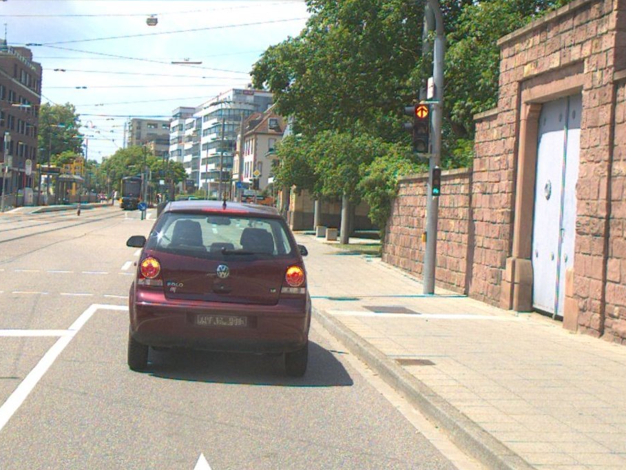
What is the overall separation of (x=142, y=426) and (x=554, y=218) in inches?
376

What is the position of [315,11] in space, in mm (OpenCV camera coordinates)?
(85, -6533, 34034)

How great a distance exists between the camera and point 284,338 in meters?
9.48

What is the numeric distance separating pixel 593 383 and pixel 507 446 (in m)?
2.66

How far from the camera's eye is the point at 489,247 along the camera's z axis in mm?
18082

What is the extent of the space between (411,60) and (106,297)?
1732 centimetres

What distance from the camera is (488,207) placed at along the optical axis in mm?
18149

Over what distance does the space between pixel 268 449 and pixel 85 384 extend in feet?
7.78

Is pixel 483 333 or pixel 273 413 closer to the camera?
pixel 273 413

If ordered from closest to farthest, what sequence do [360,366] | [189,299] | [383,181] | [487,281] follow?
[189,299]
[360,366]
[487,281]
[383,181]

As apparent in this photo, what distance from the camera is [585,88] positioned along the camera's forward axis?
14113mm

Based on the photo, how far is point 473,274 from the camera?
1901 cm

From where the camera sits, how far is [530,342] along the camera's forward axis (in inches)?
474

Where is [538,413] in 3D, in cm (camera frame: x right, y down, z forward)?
(154, 116, 779)

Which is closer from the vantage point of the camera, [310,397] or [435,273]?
[310,397]

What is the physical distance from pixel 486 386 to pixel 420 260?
14.8 meters

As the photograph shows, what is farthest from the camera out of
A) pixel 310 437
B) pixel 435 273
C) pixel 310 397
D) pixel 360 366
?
pixel 435 273

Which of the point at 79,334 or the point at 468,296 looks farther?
the point at 468,296

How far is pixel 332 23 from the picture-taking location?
2994 cm

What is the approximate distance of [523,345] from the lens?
11677 millimetres

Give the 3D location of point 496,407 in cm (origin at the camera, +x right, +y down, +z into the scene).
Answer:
(129, 116, 801)

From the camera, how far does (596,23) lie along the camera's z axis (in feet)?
44.4

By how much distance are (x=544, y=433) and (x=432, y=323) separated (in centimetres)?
672
